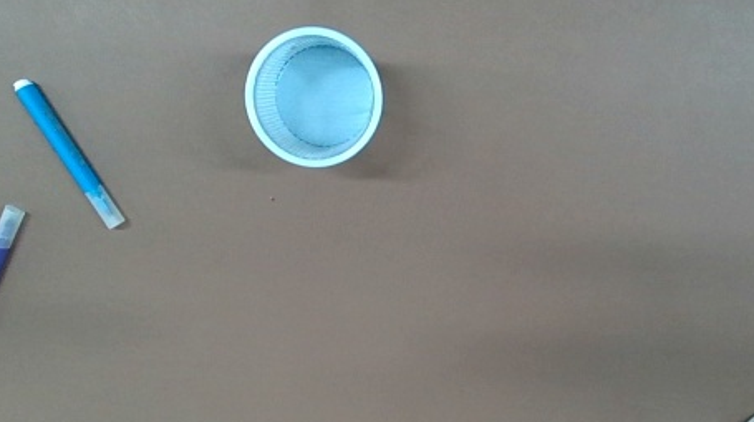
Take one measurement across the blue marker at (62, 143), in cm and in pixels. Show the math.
Real size ≈ 13.4 cm
Edge pixels: (20, 80), (117, 225)
Size in the image = √((117 - 20)² + (225 - 80)²) = 174 px
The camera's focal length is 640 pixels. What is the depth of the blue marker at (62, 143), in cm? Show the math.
Distance = focal length × real size / size in the image = 640 × 13.4 / 174 = 49.3 cm
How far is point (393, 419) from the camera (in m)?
0.598
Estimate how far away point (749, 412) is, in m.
0.600
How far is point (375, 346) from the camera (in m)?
0.577
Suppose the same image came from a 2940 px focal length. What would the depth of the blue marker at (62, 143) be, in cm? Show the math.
Distance = focal length × real size / size in the image = 2940 × 13.4 / 174 = 226.4 cm
